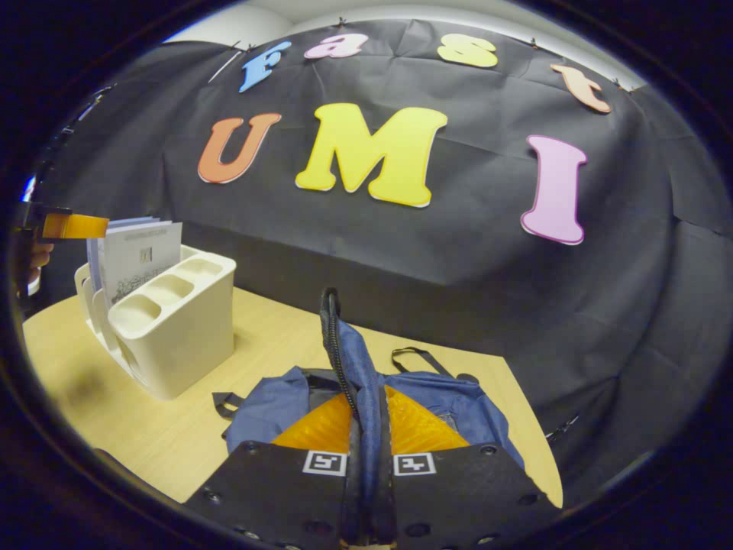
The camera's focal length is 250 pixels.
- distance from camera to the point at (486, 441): 0.222 metres
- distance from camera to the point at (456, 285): 0.536 metres
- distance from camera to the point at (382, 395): 0.122 metres
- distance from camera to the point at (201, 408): 0.240 metres
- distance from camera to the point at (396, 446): 0.074 metres
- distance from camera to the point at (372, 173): 0.544 metres
